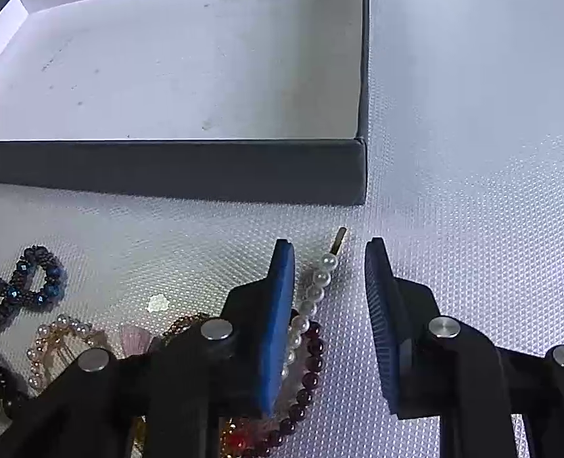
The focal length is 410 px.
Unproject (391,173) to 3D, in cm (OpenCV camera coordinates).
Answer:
(4.2, -2.1, 15.0)

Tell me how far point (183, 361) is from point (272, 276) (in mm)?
36

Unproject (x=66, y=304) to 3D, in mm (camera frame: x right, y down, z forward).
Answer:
(-90, 35, 151)

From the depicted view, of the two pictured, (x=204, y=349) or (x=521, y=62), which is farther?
(x=521, y=62)

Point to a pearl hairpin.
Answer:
[314, 296]

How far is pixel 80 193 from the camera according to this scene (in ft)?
0.570

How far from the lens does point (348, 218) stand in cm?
14.6

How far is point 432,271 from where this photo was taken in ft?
0.434

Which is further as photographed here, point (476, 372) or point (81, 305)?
point (81, 305)

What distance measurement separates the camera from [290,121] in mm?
166

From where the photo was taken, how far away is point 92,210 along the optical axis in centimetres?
16.8

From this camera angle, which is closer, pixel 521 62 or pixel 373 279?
pixel 373 279

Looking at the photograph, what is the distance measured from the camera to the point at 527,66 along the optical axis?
0.159m

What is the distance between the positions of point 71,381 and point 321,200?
10.4 centimetres

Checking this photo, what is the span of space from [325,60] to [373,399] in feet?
0.482

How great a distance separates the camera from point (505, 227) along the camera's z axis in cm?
13.3

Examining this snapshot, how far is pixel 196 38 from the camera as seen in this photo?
20.1 cm

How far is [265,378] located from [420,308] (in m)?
0.037
